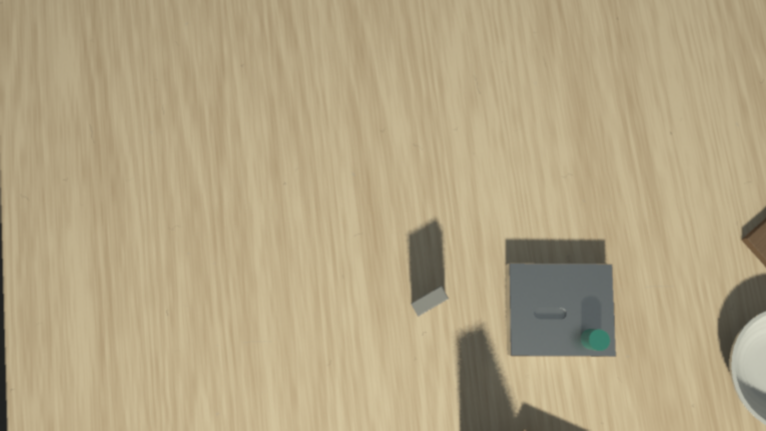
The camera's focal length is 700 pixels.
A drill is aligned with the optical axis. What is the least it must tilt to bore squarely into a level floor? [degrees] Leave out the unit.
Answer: 9
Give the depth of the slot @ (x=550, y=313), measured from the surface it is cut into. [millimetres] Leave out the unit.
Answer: 5
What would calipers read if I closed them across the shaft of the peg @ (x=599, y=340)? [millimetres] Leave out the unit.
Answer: 16
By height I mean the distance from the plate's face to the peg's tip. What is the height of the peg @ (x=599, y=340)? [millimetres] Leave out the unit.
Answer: 28
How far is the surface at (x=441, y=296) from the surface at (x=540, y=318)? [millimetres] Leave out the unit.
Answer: 93
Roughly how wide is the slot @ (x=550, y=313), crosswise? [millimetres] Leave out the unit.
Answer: 9
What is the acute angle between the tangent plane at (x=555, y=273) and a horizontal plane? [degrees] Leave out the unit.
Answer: 0
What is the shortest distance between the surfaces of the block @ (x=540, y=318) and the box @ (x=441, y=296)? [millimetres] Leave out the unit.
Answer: 50
